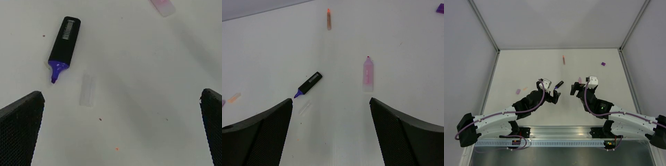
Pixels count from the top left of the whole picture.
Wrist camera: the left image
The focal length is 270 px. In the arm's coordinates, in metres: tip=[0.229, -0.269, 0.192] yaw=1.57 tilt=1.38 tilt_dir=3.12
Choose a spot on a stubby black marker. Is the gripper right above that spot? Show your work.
Stubby black marker: pixel (64, 41)
Where the gripper would land: (99, 153)
Offset right in the image ≈ -0.052 m
Offset up in the image ≈ 0.135 m
Image right, in the arm's axes = (cos(yaw), sin(yaw)) = (cos(1.57), sin(1.57)) = (0.001, 1.000)
Image up, in the arm's axes = (-sin(yaw), cos(yaw)) = (-1.000, 0.001)
Move = offset right × image right + offset up × image up = -0.052 × (0.001, 1.000) + 0.135 × (-1.000, 0.001) = (-0.135, -0.052) m
New position = tip + move = (0.229, -0.269) + (-0.135, -0.052) = (0.094, -0.321) m
Distance to move = √((-0.135)² + (-0.052)²) = 0.145 m
Lined up (within 0.02 m)? 0.145 ≥ 0.02, so no
